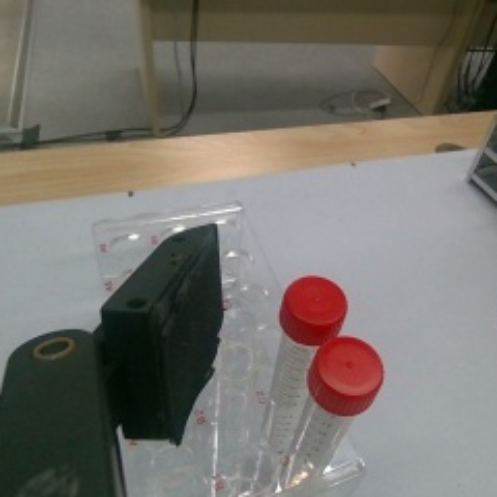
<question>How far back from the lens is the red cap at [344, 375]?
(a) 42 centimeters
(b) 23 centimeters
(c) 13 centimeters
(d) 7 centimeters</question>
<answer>c</answer>
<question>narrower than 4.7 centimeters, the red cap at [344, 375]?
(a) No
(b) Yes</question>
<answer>b</answer>
